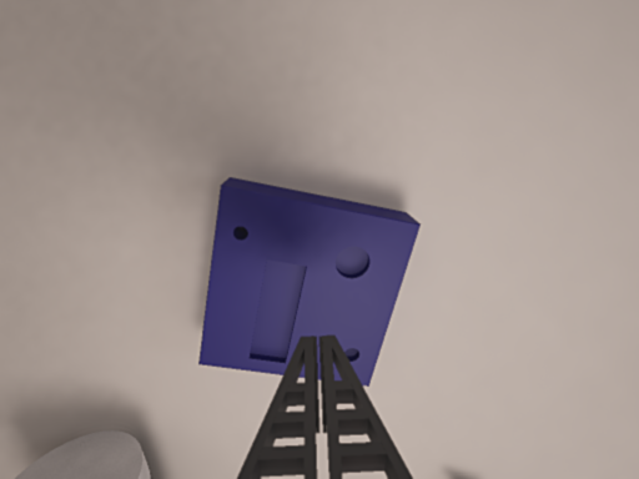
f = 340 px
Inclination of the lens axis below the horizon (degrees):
71 deg
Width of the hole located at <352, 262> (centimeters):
1.5 centimeters
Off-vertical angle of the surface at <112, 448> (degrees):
0 deg
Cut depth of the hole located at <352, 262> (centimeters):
0.4 centimeters
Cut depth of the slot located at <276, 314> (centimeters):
0.4 centimeters
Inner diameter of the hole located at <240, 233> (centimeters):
0.6 centimeters
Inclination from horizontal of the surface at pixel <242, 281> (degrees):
0 deg
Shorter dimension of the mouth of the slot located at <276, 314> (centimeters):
1.8 centimeters
